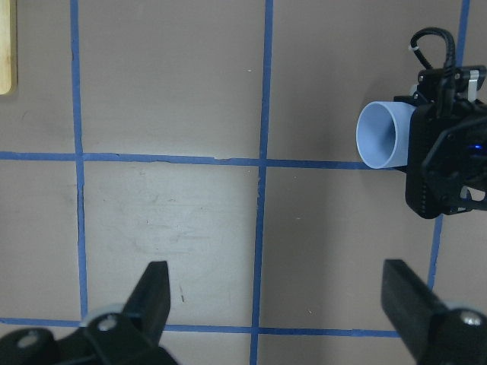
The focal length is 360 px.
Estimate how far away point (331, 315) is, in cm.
49.7
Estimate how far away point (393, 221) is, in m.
0.477
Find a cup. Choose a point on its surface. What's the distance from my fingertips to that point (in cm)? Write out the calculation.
Where the fingertips would meet: pixel (275, 267), depth: about 15.9 cm
Cup: pixel (383, 134), depth: about 42.3 cm
Ahead = object depth - fingertip depth = 42.3 - 15.9 = 26.4 cm
Right of the fingertips: about 14.8 cm
Down from the fingertips: about -9.3 cm
Total distance = sqrt(ahead^2 + right^2 + down^2) = sqrt(26.4^2 + 14.8^2 + (-9.3)^2) = 31.7 cm
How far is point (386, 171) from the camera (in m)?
0.466
